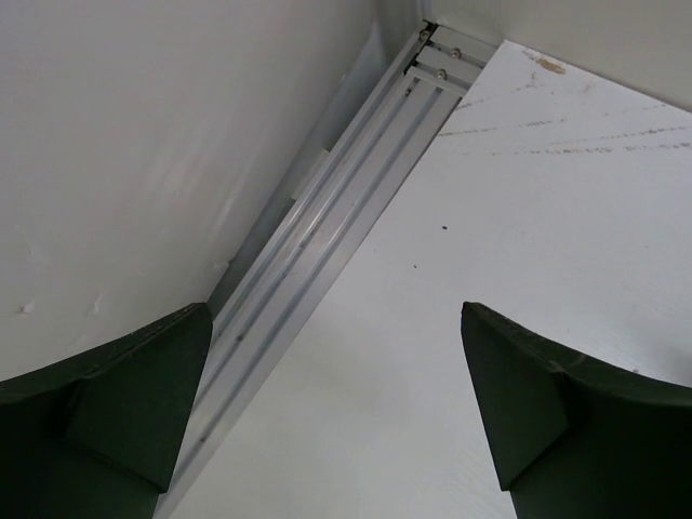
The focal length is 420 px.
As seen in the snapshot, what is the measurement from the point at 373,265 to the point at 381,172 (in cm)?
10.9

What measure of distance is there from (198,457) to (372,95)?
1.469 feet

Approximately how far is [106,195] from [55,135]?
2.42 inches

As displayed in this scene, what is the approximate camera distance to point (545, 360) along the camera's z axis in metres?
0.090

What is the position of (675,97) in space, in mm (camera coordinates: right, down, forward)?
(300, -154, 385)

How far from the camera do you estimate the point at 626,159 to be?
0.391 meters

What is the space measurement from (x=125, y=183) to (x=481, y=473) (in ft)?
1.249

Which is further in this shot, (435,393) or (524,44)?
(524,44)

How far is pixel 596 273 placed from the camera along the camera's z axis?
376mm

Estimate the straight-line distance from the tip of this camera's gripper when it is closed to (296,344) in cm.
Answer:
28.7

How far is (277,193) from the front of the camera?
542 millimetres

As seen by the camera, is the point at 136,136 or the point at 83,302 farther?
the point at 83,302

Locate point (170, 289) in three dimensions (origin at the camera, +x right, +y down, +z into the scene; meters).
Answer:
(-0.189, 0.025, 0.447)

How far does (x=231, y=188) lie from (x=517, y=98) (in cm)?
31.2

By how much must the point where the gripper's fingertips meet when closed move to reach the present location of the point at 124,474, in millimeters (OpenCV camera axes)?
(-45, 31, -55)

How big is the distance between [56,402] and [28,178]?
260mm

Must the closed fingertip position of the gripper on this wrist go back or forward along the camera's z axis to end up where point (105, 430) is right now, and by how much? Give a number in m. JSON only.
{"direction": "back", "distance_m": 0.062}

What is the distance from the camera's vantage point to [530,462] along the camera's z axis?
0.094 meters

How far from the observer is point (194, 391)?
0.137 m

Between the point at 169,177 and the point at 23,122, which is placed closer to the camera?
the point at 23,122

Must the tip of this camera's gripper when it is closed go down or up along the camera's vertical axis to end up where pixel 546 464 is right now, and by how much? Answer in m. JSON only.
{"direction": "down", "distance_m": 0.025}

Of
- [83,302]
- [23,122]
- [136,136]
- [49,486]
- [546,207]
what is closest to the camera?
[49,486]

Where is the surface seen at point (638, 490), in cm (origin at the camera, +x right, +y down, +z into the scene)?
(4.3, 3.3, 6.2)

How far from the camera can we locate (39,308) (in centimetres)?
32.0

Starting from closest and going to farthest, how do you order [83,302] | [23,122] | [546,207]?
[23,122] < [83,302] < [546,207]

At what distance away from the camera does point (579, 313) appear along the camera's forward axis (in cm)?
37.2

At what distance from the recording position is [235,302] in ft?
1.596
